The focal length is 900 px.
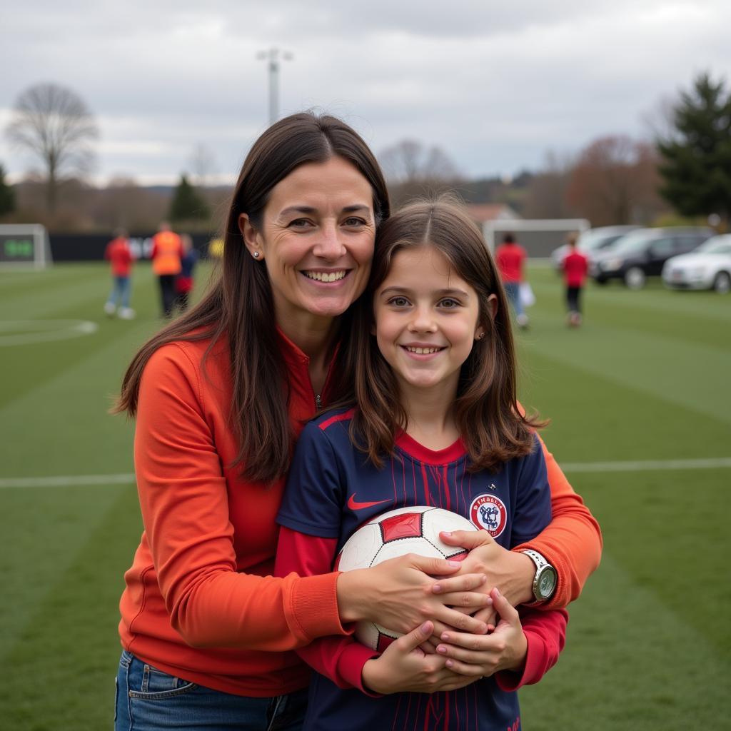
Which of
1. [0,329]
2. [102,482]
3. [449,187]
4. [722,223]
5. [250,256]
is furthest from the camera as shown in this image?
[722,223]

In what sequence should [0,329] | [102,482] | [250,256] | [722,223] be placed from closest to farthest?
[250,256]
[102,482]
[0,329]
[722,223]

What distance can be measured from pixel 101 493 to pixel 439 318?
5677 millimetres

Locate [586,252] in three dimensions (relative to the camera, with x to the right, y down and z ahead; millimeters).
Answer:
(9565, -4899, 39000)

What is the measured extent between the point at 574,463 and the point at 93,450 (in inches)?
181

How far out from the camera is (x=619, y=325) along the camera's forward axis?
20000 millimetres

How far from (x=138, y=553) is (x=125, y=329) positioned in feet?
57.8

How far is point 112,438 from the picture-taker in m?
9.36

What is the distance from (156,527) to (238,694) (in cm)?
50

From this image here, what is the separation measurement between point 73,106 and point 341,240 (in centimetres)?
7890

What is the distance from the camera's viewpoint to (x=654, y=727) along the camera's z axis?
3912mm

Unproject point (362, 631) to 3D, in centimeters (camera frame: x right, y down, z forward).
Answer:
(-1, 60, 203)

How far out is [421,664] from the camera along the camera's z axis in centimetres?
189

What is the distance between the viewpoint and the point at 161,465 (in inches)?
78.3

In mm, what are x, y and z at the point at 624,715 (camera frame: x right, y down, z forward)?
(1147, 1553, 3994)

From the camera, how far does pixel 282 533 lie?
2.09 metres

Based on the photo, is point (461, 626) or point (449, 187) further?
point (449, 187)

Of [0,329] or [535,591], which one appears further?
[0,329]

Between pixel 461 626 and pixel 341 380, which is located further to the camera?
pixel 341 380

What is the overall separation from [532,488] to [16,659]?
3.31 m

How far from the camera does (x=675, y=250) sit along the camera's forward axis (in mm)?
33125

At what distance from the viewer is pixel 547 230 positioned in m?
54.1

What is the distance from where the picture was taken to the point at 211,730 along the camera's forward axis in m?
2.18
